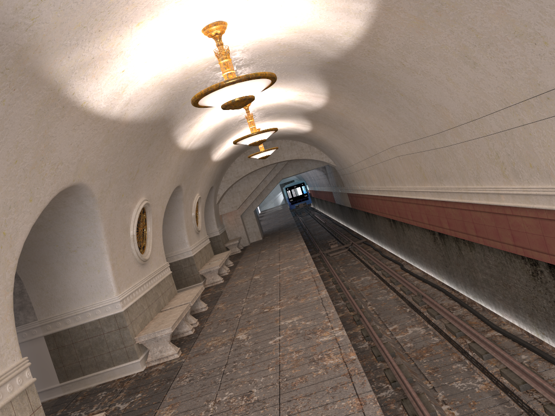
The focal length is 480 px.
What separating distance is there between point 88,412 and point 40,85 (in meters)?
4.38

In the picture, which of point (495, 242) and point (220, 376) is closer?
point (220, 376)

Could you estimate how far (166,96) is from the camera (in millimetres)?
6882

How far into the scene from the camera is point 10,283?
466 centimetres

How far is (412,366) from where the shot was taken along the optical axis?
7.33m

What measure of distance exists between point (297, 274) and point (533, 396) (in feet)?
20.6

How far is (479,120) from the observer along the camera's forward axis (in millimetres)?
5801

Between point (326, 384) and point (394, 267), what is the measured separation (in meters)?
8.87

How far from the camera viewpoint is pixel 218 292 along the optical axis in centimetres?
1219

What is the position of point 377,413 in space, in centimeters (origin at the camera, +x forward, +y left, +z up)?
(407, -85, -174)

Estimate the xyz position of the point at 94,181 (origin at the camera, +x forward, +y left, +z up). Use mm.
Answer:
(6385, 2437, 356)

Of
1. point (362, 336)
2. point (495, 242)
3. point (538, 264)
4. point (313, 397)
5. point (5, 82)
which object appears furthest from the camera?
point (362, 336)

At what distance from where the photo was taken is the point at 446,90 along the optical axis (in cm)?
594

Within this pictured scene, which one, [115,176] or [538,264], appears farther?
[115,176]

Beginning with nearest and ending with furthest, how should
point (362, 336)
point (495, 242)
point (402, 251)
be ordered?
point (495, 242)
point (362, 336)
point (402, 251)

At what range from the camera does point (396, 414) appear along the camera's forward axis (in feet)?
19.4

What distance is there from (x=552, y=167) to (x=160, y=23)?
4.16 m

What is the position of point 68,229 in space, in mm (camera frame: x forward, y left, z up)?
(6987, 3037, -311)

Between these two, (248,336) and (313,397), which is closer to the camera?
(313,397)

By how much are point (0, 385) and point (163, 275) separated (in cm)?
584

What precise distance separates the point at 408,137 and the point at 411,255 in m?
4.96

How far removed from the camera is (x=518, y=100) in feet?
15.7

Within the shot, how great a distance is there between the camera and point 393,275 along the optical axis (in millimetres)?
12099
